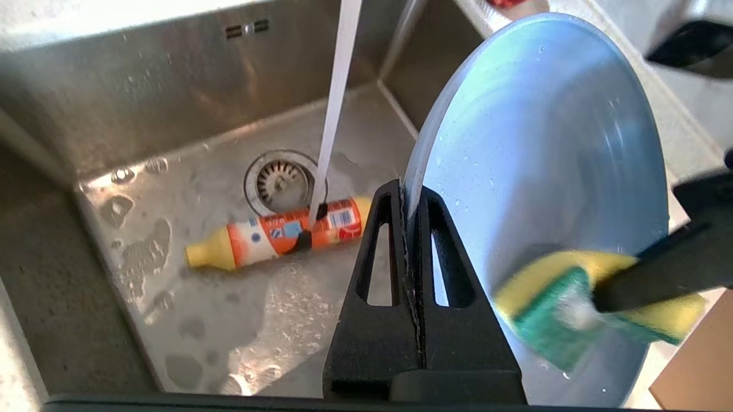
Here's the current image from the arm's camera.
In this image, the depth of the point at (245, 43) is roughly 405 mm.
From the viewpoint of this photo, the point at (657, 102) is 426 mm away.
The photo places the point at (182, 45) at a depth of 364 mm.
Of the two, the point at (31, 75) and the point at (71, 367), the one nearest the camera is the point at (71, 367).
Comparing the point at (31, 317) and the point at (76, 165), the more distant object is the point at (76, 165).
